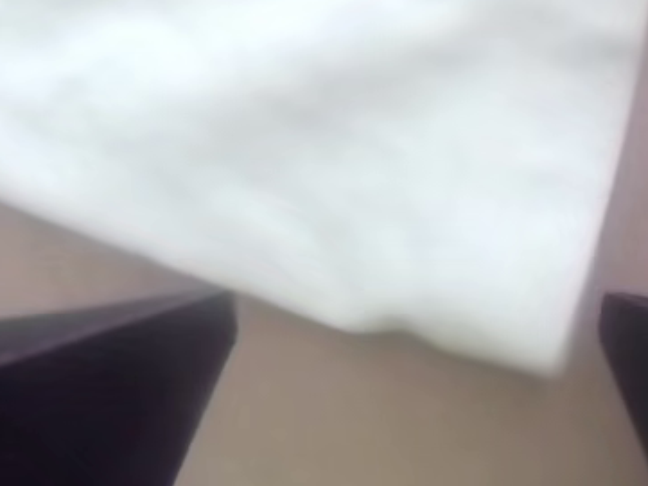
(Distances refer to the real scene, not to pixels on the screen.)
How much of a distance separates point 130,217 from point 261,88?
0.063m

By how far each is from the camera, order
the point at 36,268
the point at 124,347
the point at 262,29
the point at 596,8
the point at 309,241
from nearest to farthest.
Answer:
1. the point at 124,347
2. the point at 596,8
3. the point at 262,29
4. the point at 309,241
5. the point at 36,268

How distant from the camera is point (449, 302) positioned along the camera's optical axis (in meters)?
0.140

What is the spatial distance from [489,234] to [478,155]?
1.8 centimetres

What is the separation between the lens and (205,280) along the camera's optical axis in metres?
0.170

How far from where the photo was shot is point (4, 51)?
0.169 meters

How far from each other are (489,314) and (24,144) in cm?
14.7

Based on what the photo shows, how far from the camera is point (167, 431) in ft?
0.307

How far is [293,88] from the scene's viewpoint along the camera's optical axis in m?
0.133

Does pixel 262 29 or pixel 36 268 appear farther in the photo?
pixel 36 268

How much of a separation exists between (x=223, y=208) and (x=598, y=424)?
108mm

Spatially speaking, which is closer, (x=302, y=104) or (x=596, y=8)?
(x=596, y=8)

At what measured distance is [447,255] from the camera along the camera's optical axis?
135mm

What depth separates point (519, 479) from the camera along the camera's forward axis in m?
0.152

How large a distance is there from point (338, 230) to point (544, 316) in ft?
0.168

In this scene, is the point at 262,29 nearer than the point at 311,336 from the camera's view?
Yes

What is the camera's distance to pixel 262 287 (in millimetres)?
162

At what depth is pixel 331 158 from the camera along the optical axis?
5.37 inches

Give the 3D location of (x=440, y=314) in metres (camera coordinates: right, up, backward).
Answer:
(0.027, -0.017, -0.142)

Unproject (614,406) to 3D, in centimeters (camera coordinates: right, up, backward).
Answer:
(6.7, -4.1, -13.2)

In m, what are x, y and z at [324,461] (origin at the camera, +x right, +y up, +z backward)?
(-0.002, -0.066, -0.179)

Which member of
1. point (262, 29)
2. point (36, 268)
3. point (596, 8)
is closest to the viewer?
point (596, 8)

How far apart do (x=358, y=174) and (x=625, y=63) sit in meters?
0.061
